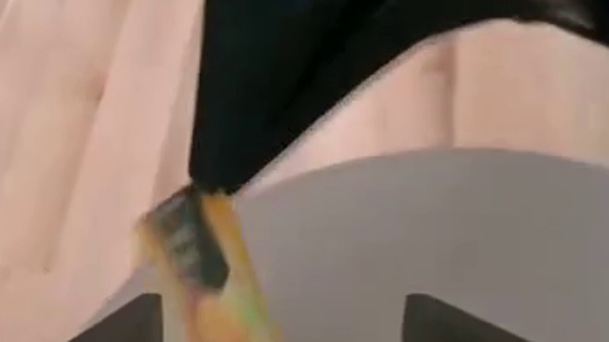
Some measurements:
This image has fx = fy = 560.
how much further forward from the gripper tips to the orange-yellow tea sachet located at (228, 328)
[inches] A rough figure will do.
1 in
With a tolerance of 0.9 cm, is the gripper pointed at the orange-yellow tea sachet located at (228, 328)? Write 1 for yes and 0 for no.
0
